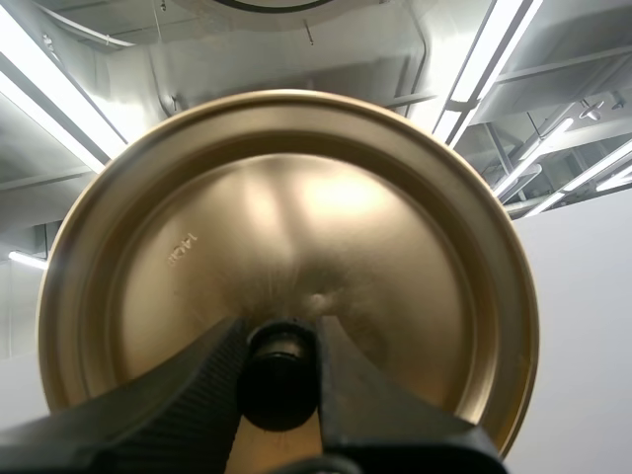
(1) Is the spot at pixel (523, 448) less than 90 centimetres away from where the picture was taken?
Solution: Yes.
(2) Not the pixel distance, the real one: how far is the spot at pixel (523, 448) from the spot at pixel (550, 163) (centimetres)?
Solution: 516
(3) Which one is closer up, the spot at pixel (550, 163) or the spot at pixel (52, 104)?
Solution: spot at pixel (52, 104)
